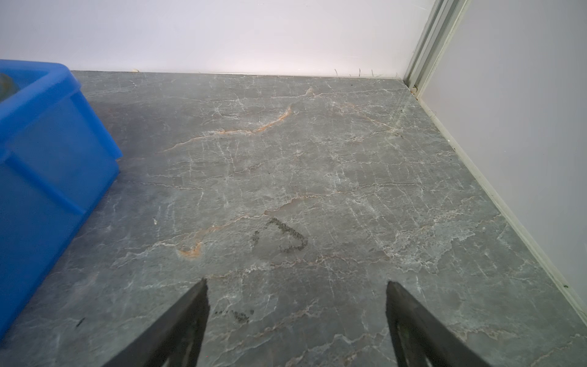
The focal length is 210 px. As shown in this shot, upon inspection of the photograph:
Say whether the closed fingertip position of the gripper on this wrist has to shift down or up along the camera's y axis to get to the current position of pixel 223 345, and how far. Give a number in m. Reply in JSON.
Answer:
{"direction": "down", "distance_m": 0.055}

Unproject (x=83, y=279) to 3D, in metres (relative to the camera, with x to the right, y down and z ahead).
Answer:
(-0.163, 0.074, 0.158)

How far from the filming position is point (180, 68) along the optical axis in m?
0.391

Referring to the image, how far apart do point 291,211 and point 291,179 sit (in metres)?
0.039

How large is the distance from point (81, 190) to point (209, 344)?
0.164 m

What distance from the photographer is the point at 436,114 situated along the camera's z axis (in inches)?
14.26

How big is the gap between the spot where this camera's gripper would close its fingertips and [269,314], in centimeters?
7.3

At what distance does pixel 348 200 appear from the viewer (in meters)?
0.216

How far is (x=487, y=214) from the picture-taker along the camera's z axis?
214 millimetres

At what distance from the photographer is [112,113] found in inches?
11.17

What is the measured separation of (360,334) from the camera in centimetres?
14.6

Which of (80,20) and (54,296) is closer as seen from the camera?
(54,296)

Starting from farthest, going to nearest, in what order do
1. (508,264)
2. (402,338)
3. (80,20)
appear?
(80,20) → (508,264) → (402,338)

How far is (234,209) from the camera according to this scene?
0.663ft

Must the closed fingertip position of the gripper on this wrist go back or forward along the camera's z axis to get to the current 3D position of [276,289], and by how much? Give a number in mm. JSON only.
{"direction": "forward", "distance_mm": 66}

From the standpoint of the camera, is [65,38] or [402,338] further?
[65,38]

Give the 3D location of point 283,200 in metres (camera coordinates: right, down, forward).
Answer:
(-0.013, 0.023, 0.211)

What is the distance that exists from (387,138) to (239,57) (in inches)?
11.84

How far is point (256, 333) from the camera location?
0.469 ft

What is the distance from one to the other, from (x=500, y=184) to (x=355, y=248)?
0.679ft

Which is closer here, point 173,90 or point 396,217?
point 396,217

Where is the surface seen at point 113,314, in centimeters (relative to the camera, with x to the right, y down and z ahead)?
(-12.9, 9.1, 14.5)

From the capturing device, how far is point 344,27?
36.5 cm

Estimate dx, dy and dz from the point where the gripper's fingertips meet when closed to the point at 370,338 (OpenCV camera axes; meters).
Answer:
(0.053, 0.056, 0.050)

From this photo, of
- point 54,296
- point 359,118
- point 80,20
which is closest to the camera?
point 54,296

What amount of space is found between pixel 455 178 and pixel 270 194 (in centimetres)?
21.6

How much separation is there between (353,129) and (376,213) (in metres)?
0.127
